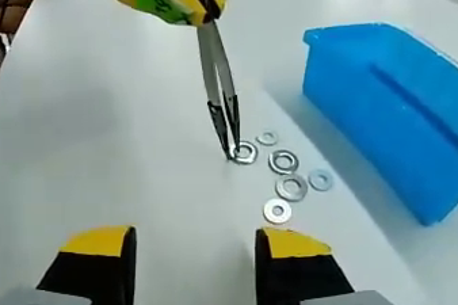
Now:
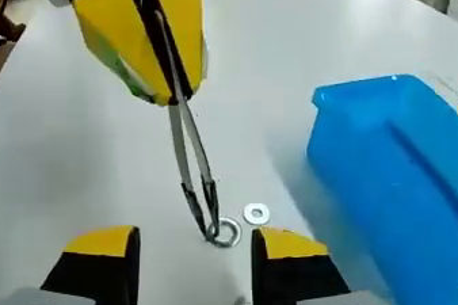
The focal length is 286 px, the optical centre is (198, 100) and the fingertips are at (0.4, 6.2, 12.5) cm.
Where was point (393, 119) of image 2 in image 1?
[378, 64]
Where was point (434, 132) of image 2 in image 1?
[415, 70]
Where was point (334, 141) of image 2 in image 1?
[326, 75]
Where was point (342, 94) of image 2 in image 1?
[330, 35]
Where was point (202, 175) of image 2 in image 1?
[224, 93]
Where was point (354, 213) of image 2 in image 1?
[351, 132]
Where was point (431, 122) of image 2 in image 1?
[413, 62]
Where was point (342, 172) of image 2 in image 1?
[337, 101]
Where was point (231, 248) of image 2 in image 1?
[250, 166]
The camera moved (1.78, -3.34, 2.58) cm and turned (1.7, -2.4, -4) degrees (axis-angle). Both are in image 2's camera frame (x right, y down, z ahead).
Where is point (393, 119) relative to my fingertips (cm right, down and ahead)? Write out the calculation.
Same point in image 1: (378, 64)
Lens distortion: too large to triangulate
Depth ≈ 21.0 cm
Right of the camera ≈ 17.3 cm
Down from the camera ≈ 1.8 cm
Offset = (right, down, depth) - fingertips = (17.3, 1.8, 21.0) - (0.4, 6.2, 12.5) = (16.9, -4.4, 8.5) cm
Would the fingertips close on that exact spot? no
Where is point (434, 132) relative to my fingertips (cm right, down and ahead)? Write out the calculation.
Same point in image 1: (415, 70)
Lens distortion: too large to triangulate
Depth ≈ 17.5 cm
Right of the camera ≈ 19.4 cm
Down from the camera ≈ 2.6 cm
Offset = (right, down, depth) - fingertips = (19.4, 2.6, 17.5) - (0.4, 6.2, 12.5) = (19.0, -3.6, 5.0) cm
Would the fingertips close on that exact spot? no
